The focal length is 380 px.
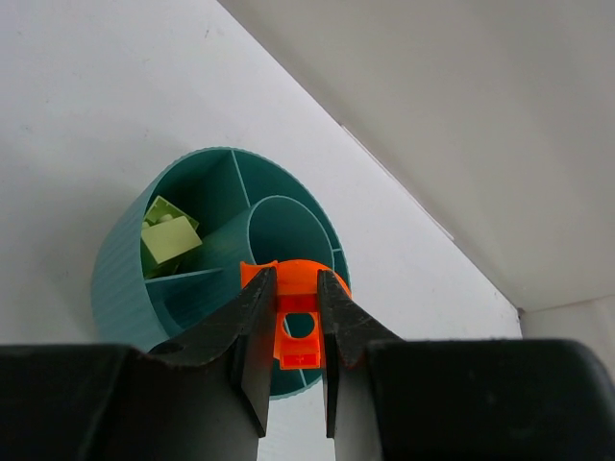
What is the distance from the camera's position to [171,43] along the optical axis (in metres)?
0.365

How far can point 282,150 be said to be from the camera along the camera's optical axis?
429mm

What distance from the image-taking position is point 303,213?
22.7cm

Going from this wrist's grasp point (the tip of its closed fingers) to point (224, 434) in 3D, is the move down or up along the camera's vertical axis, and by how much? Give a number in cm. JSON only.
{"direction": "down", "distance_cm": 2.3}

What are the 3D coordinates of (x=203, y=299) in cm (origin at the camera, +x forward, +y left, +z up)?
(21.4, 6.1, -3.6)

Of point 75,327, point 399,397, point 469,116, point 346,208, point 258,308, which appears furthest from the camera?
point 469,116

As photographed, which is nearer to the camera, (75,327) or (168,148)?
(75,327)

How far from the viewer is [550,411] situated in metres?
0.030

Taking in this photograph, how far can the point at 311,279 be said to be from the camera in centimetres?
14.5

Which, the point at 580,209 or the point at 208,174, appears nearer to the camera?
the point at 208,174

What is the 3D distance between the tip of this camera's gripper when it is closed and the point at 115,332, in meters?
0.106

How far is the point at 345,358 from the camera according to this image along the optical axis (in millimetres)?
63

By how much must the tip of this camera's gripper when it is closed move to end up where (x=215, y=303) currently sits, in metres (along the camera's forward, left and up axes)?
(0.060, 0.047, -0.022)

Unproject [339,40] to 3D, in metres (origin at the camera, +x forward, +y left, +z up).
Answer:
(0.483, -0.038, 0.252)

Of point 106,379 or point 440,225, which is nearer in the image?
point 106,379

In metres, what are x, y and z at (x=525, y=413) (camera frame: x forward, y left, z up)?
(0.030, -0.017, -0.014)

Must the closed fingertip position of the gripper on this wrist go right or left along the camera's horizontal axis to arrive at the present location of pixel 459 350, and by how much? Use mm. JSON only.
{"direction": "right", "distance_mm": 19}

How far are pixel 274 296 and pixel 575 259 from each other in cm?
77.8

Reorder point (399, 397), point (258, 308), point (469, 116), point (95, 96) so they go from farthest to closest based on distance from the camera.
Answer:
point (469, 116) > point (95, 96) > point (258, 308) > point (399, 397)

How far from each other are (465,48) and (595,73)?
16.0cm

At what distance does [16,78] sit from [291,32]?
1.092 feet

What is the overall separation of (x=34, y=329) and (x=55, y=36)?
21.9cm

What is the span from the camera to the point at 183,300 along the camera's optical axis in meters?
0.224

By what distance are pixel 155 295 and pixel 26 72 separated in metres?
0.186

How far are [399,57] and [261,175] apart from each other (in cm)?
33.0

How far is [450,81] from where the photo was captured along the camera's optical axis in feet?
1.628

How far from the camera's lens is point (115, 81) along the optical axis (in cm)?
30.4
